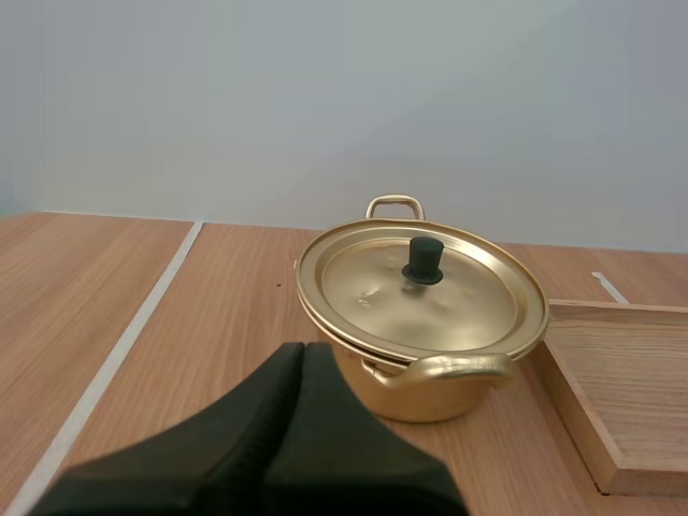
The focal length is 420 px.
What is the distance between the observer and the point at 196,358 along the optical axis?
301 millimetres

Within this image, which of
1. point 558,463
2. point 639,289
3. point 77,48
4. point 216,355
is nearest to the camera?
point 558,463

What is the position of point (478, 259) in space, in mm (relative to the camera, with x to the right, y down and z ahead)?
(98, 2, 324)

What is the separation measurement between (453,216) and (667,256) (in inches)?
10.74

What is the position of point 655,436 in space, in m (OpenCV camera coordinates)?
(0.194, 0.116, 0.265)

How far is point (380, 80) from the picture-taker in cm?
40.6

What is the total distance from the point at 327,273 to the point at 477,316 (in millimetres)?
103

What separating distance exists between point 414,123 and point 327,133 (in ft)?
0.296

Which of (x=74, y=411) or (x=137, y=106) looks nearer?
(x=74, y=411)

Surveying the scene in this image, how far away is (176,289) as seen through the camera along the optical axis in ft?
1.213

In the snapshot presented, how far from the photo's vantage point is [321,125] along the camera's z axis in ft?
1.405

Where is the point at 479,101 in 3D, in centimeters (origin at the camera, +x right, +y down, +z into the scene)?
(12.9, -15.6, 41.8)

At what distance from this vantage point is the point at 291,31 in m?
0.383

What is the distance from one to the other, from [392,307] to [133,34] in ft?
1.153

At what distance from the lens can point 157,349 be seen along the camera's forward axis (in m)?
0.305

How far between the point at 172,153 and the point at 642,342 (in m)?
0.479

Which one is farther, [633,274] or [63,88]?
[633,274]

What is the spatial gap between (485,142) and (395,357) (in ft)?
1.002

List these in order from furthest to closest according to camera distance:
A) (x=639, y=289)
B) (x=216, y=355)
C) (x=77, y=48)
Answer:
1. (x=639, y=289)
2. (x=77, y=48)
3. (x=216, y=355)

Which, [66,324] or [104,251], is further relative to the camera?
[104,251]

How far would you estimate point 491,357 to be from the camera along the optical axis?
196 millimetres

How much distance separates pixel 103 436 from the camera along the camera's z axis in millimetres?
241

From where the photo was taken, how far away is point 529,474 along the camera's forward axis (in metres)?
0.245
